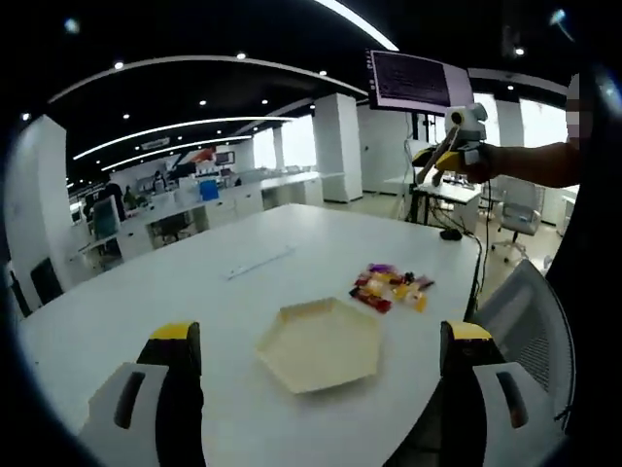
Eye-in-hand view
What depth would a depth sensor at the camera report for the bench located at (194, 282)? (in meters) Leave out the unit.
0.55
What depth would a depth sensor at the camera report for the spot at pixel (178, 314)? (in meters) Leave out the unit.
0.40
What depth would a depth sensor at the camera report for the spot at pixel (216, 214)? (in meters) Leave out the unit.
2.24
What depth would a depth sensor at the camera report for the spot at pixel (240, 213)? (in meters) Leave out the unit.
2.46
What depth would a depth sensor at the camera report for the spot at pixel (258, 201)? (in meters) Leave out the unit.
2.60
